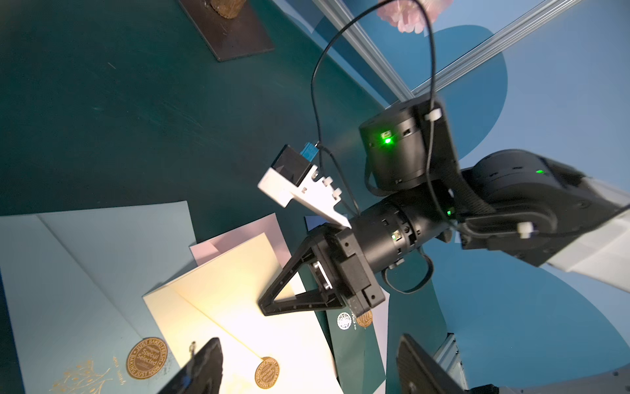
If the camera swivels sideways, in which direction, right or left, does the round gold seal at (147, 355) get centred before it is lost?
left
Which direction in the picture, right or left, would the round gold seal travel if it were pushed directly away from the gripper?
left
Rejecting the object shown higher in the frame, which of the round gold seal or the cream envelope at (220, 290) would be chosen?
the round gold seal
